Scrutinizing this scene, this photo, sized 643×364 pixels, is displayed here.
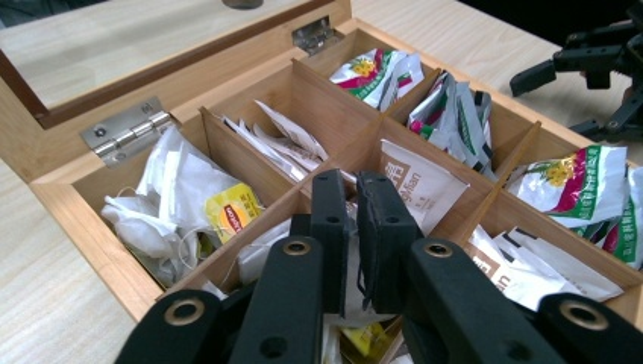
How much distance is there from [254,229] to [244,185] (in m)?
0.037

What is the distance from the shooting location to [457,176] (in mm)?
167

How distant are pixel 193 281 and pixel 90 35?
1.092 feet

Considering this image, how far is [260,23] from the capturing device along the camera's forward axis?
0.662 feet

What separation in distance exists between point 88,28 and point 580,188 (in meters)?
0.441

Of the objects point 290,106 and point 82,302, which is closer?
point 82,302

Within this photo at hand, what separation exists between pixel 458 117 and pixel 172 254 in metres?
0.165

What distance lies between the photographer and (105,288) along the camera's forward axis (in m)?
0.185

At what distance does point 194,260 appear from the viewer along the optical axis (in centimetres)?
14.1

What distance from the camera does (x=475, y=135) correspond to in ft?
0.572

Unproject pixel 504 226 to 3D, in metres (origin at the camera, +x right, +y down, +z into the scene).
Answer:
(0.093, 0.023, 0.167)

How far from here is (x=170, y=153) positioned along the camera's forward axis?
0.510 feet

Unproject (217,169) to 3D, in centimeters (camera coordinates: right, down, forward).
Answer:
(-5.4, -0.7, 17.0)

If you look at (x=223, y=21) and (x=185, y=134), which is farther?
(x=223, y=21)

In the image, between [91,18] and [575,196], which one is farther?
[91,18]

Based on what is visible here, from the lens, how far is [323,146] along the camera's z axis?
0.746 ft

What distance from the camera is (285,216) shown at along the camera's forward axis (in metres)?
0.149
